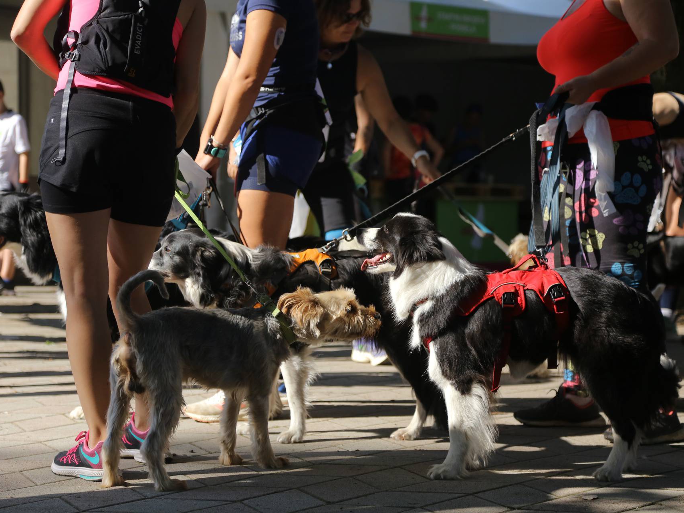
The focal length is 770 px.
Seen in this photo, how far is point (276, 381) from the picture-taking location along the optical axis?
13.1 feet

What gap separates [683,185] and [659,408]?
4.24 m

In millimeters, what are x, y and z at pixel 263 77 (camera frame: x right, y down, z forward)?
(-419, -947, 4107)

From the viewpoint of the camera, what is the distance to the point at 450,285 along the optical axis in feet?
11.4

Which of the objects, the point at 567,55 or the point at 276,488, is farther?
the point at 567,55

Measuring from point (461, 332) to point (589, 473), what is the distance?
0.87 metres

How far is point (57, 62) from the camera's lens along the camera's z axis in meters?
3.51

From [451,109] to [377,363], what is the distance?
1179 cm

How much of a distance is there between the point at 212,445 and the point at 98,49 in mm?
2010

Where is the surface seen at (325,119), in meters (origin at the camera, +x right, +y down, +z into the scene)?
(-0.10, -0.81, 4.57)

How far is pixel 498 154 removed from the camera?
17615 millimetres

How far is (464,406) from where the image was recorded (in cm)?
337

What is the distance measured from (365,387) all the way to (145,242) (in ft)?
8.14

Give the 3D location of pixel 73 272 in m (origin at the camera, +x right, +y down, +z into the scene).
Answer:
(-1.10, 0.06, 3.15)

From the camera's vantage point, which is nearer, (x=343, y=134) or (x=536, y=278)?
(x=536, y=278)

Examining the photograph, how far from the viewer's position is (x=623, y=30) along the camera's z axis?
3.76 metres

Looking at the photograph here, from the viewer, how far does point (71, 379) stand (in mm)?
5477

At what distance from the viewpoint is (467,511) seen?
9.56ft

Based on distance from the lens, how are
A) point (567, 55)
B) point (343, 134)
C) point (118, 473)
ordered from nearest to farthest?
point (118, 473) < point (567, 55) < point (343, 134)

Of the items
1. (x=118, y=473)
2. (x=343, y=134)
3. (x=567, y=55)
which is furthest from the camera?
(x=343, y=134)

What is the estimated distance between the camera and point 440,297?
3.46 meters

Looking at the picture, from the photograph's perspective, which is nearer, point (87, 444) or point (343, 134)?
point (87, 444)

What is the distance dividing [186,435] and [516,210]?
9.39 metres
